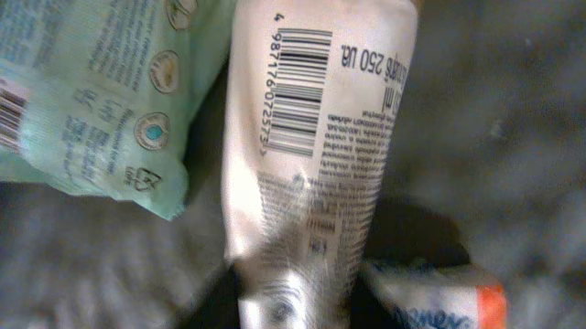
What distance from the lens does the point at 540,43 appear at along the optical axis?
95 mm

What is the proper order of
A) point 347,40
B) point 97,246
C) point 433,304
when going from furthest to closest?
point 97,246
point 433,304
point 347,40

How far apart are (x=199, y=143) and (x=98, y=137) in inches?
1.41

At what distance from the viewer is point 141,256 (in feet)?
0.432

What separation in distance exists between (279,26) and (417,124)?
6.3 cm

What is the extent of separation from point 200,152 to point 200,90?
0.084 ft

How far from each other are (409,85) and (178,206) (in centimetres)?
9.9

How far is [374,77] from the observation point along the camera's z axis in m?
0.067

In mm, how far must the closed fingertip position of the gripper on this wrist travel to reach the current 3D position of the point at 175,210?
53

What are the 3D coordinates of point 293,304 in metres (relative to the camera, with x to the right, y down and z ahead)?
(0.000, 0.035, 0.075)

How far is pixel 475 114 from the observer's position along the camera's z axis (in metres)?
0.101

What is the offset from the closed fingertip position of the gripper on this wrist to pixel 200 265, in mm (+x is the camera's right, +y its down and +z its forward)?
(-39, 10, 32)

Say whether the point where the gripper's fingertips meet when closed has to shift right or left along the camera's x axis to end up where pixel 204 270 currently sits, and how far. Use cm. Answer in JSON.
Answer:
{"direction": "left", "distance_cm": 3.7}

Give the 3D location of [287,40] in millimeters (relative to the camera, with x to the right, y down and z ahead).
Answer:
(-1, -28, 67)

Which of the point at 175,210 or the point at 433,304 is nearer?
the point at 433,304

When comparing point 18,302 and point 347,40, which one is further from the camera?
point 18,302

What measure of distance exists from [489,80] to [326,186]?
0.074m

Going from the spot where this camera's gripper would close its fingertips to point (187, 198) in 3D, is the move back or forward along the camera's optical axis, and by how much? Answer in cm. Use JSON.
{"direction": "forward", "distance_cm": 2.9}

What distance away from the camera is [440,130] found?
4.10 inches

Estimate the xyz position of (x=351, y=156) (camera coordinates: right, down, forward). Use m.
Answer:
(0.013, -0.002, 0.069)

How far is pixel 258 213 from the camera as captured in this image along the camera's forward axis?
0.075 meters

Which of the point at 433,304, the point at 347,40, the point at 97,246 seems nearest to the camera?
the point at 347,40

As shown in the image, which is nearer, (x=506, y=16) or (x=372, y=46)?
(x=372, y=46)

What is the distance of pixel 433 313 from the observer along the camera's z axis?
0.087 m

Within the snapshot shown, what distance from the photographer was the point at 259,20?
2.70 inches

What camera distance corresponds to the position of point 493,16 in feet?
0.316
